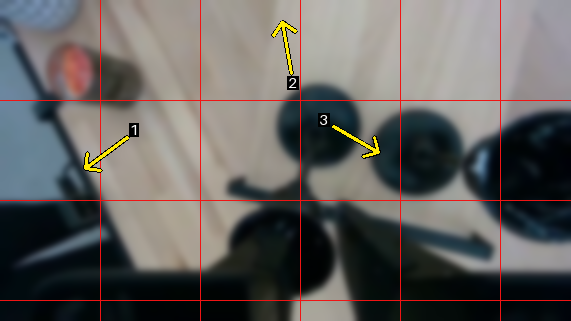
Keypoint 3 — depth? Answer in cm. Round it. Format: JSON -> {"result_cm": 23}
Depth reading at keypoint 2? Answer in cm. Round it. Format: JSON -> {"result_cm": 25}
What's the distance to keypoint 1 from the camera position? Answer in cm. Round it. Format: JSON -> {"result_cm": 49}
